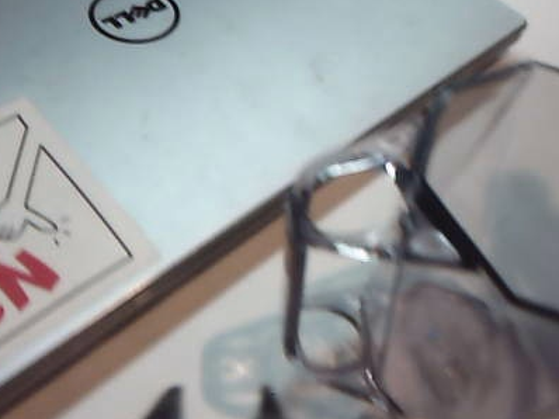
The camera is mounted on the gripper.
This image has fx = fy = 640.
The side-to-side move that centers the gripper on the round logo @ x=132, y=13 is 2.4 in left.
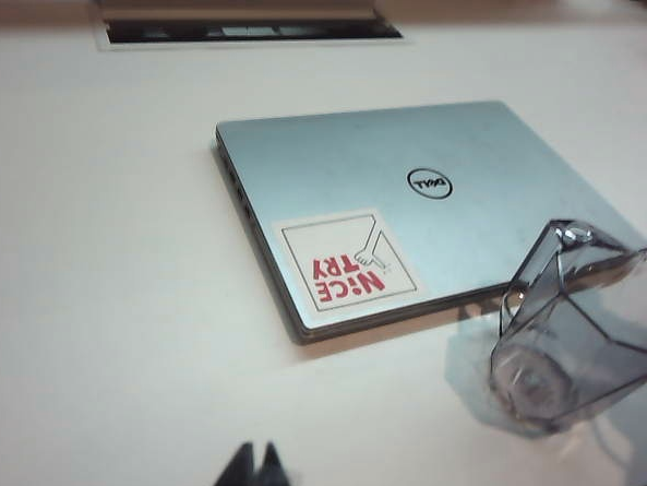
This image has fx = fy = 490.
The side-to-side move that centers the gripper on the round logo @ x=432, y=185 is 4.5 in right.
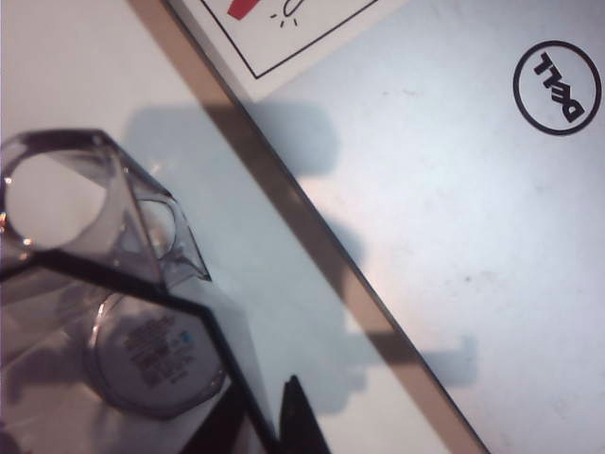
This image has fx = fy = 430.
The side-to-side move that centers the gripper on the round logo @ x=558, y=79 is 4.4 in right.
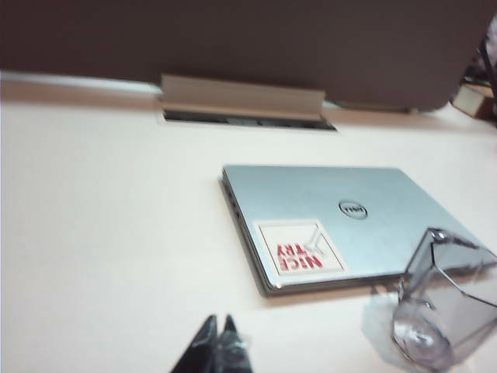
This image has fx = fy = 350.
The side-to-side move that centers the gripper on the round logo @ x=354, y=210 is 5.6 in right.
